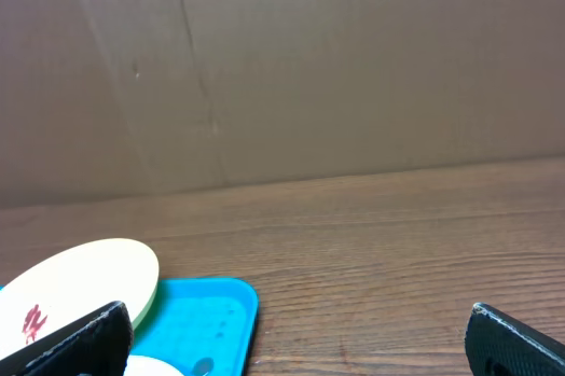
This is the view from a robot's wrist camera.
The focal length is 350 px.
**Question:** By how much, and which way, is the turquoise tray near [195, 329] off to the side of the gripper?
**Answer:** Left 10.0 centimeters

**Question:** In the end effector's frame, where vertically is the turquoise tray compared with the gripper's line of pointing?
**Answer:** Down 19.2 centimeters

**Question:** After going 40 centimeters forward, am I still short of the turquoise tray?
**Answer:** No

